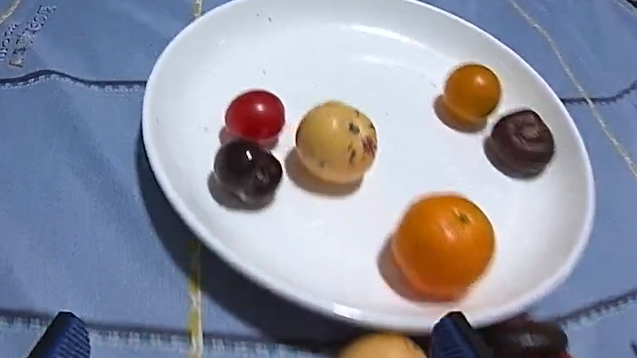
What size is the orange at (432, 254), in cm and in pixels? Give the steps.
Physical span ≈ 4.5 cm
Edges: (407, 282), (477, 206)
Span in pixels = √((477 − 407)² + (282 − 206)²) = 103 px
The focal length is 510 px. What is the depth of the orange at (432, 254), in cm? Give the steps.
Depth = focal length × physical span ÷ span in pixels = 510 × 4.5 ÷ 103 = 22.3 cm
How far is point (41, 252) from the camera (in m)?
0.237
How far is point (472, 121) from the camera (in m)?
0.298
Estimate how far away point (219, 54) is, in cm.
31.3
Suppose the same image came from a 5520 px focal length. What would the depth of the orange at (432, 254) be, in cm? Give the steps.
Depth = focal length × physical span ÷ span in pixels = 5520 × 4.5 ÷ 103 = 241.2 cm
